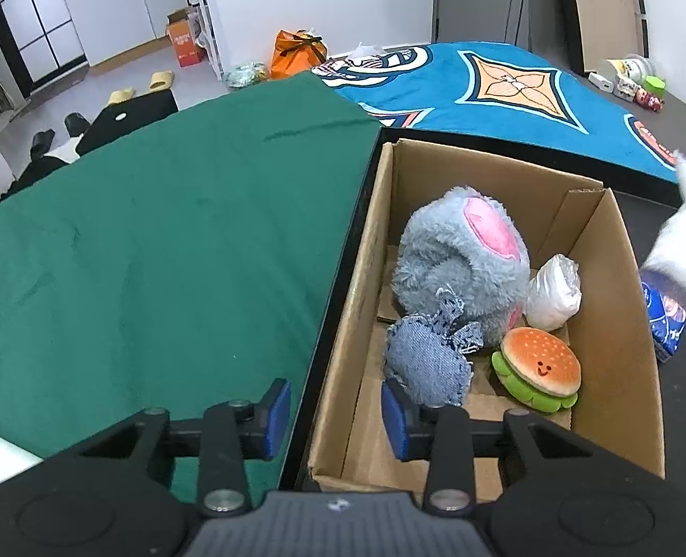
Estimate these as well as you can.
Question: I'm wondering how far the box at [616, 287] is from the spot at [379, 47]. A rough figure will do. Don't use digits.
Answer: one hundred forty-four centimetres

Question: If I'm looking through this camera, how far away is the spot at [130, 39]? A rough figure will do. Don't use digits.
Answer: one hundred eighty-four centimetres

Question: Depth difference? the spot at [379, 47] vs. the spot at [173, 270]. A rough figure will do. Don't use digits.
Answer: ninety-eight centimetres

